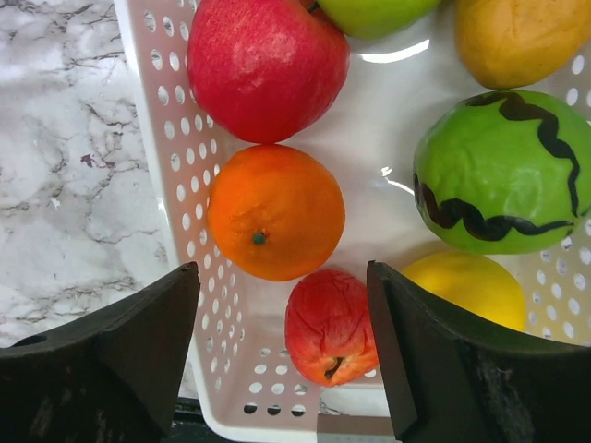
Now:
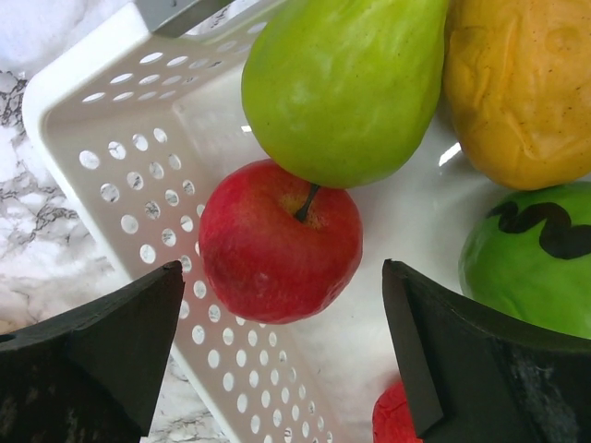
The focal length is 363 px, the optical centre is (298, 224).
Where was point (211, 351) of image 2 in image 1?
[179, 153]
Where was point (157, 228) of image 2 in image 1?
[166, 10]
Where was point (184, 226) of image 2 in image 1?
[186, 32]
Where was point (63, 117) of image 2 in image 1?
out of view
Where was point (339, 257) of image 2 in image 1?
[335, 89]
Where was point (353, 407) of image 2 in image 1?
[269, 295]
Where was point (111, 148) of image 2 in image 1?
out of view
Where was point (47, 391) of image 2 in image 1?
on the gripper
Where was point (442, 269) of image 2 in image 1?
[394, 168]
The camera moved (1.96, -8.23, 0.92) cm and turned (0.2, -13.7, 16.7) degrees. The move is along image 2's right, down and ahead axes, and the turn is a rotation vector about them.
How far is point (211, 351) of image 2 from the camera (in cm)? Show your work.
Same point in image 1: (179, 153)
Lens distortion: small
Corrected for the turn = (179, 153) rotated by (-0.2, 13.7, -16.7) degrees = (255, 181)
Disparity in y = 181 - 351 = -170 px
Pixels from centre = 181 - 224 = -43 px
Depth = (focal length · move down - pixels from centre · move ahead) / disparity = (363 · (-8.23) - (-43) · 0.92) / (-170) = (-2987.49 - (-39.56)) / (-170) = -2947.93 / (-170) = 17.3 cm
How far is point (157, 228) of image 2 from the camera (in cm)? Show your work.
Same point in image 1: (166, 10)
Lens distortion: small
Corrected for the turn = (166, 10) rotated by (-0.2, 13.7, -16.7) degrees = (207, 58)
Disparity in y = 58 - 228 = -170 px
Pixels from centre = 58 - 224 = -166 px
Depth = (focal length · move down - pixels from centre · move ahead) / disparity = (363 · (-8.23) - (-166) · 0.92) / (-170) = (-2987.49 - (-152.72)) / (-170) = -2834.77 / (-170) = 16.7 cm
